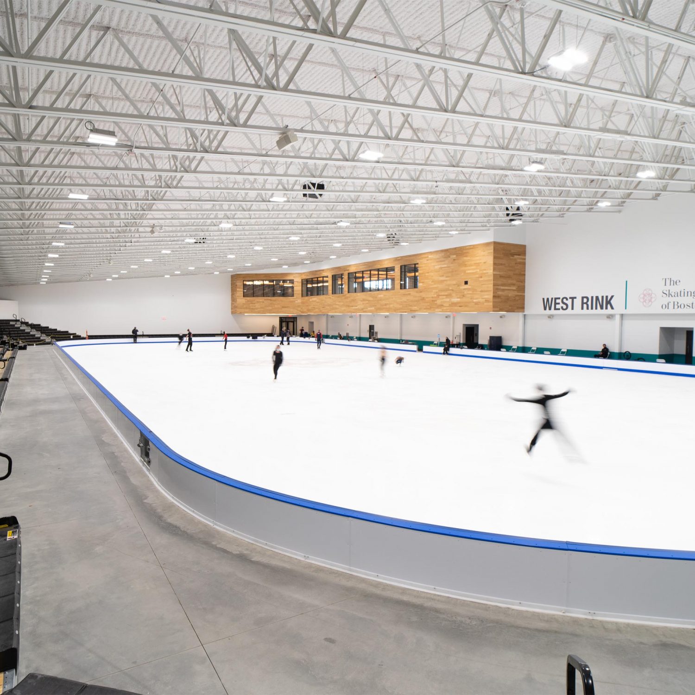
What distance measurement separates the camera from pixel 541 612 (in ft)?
11.6

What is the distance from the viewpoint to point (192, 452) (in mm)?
7688

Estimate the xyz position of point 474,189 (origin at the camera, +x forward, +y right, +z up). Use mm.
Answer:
(20000, 5242, 6502)

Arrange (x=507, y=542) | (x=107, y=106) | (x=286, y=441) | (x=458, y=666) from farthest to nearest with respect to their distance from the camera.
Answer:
(x=107, y=106) > (x=286, y=441) > (x=507, y=542) > (x=458, y=666)

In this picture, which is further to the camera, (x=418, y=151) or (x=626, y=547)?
(x=418, y=151)

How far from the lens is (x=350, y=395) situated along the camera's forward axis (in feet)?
44.4

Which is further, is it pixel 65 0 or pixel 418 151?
pixel 418 151

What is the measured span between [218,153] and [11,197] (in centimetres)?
844

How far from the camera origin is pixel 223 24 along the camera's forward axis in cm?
559

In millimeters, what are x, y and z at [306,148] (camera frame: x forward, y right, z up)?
(16125, -1363, 6613)

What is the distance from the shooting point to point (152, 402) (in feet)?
40.2

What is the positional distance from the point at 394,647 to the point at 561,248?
2555 cm

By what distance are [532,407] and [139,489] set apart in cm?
904

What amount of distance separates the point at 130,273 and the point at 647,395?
129ft

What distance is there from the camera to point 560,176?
16578 millimetres

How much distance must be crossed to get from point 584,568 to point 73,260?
108 feet

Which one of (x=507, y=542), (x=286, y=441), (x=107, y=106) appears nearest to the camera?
(x=507, y=542)

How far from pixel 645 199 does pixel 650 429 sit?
13.9 metres

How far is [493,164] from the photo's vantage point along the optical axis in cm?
1667

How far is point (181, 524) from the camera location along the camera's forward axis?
16.7 ft

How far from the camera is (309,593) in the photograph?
3.75 m

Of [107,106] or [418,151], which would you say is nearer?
[107,106]

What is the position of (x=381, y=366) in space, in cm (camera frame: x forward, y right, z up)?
(1769, 124, -70)
